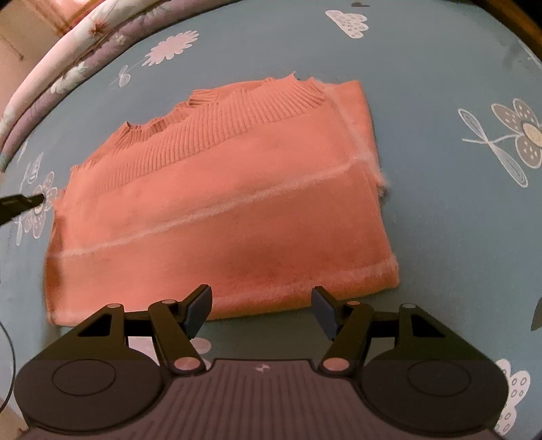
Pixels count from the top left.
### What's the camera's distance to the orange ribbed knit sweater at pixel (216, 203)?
approximately 246 mm

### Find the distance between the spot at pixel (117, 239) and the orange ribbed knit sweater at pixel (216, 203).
approximately 140 mm

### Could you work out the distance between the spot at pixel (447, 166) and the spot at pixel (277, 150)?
approximately 185 mm

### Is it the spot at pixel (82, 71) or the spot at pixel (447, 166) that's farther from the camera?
the spot at pixel (82, 71)

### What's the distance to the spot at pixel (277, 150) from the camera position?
approximately 241 mm

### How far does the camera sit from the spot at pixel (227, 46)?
approximately 376 mm

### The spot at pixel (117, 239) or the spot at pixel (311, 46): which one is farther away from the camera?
the spot at pixel (311, 46)

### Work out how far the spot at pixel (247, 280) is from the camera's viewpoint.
approximately 224 mm

